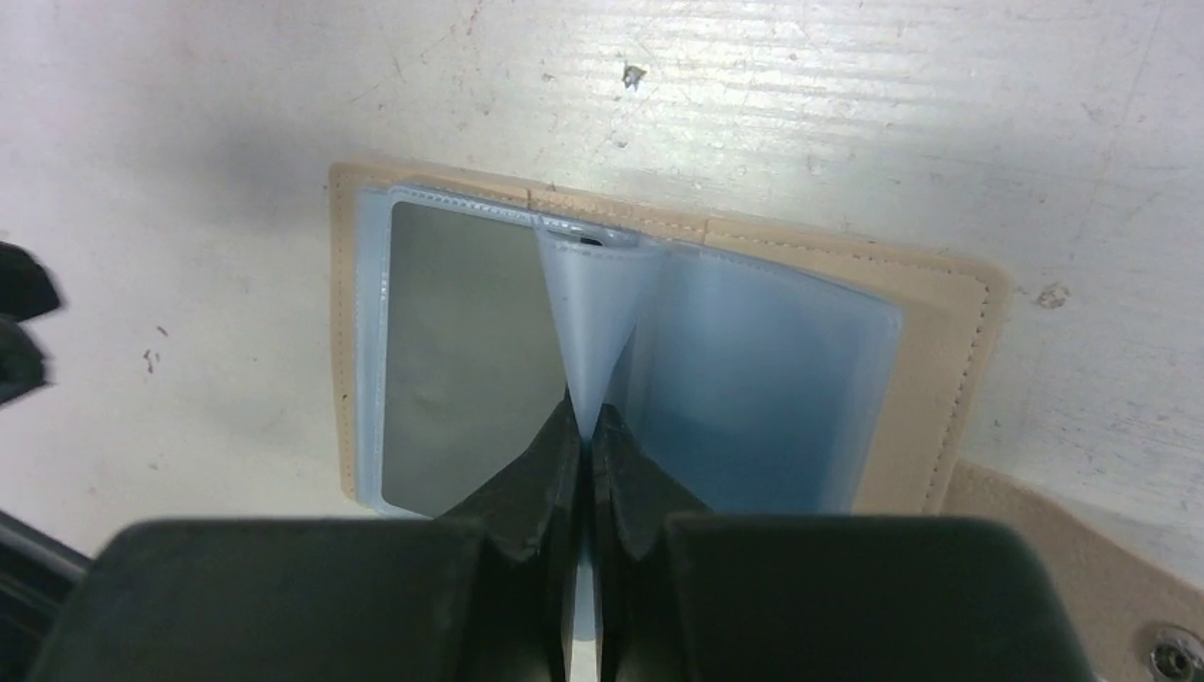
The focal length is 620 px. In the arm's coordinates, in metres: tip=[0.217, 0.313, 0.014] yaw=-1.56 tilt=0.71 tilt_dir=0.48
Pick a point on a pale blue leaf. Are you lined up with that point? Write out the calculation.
Pale blue leaf: at (597, 299)
Spot straight below the gripper: (596, 404)
Error right in the picture: about 0.003 m
Error up in the picture: about 0.028 m
Picture right, in the arm's axes = (cos(yaw), sin(yaw)) = (cos(-1.56), sin(-1.56)) = (0.011, -1.000)
Picture up, in the arm's axes = (-sin(yaw), cos(yaw)) = (1.000, 0.011)
Move = error right * picture right + error up * picture up = 0.003 * (0.011, -1.000) + 0.028 * (1.000, 0.011) = (0.028, -0.003) m
New position = tip + move = (0.217, 0.313) + (0.028, -0.003) = (0.245, 0.310) m
Length of the move = sqrt(0.028^2 + (-0.003)^2) = 0.028 m
Lined up (within 0.02 m)? 0.028 >= 0.02, so no
